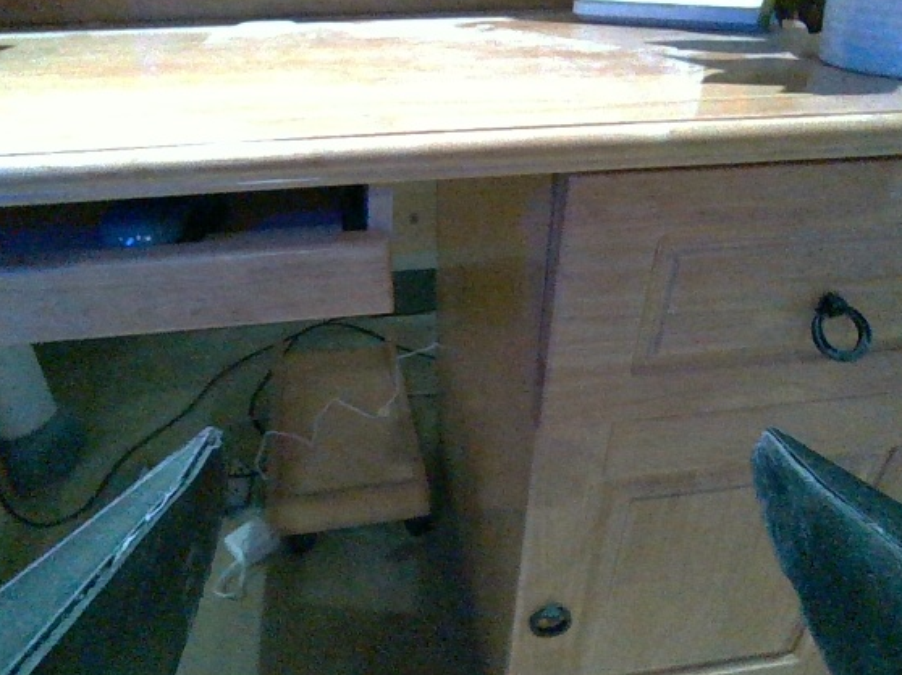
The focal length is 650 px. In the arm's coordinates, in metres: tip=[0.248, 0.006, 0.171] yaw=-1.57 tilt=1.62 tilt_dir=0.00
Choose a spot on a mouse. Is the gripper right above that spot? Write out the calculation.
Mouse: at (143, 226)
Going straight down, the gripper lands at: (481, 555)
Gap right in the image: about -0.163 m
Gap up in the image: about 0.242 m
Image right, in the arm's axes = (cos(yaw), sin(yaw)) = (cos(-1.57), sin(-1.57)) = (0.001, -1.000)
Image up, in the arm's axes = (-sin(yaw), cos(yaw)) = (1.000, 0.001)
Move = gap right * image right + gap up * image up = -0.163 * (0.001, -1.000) + 0.242 * (1.000, 0.001) = (0.242, 0.163) m
Target = tip + move = (0.248, 0.006) + (0.242, 0.163) = (0.490, 0.169) m
Length of the move = sqrt(0.242^2 + 0.163^2) = 0.292 m
Lined up (within 0.02 m)? 0.292 >= 0.02, so no
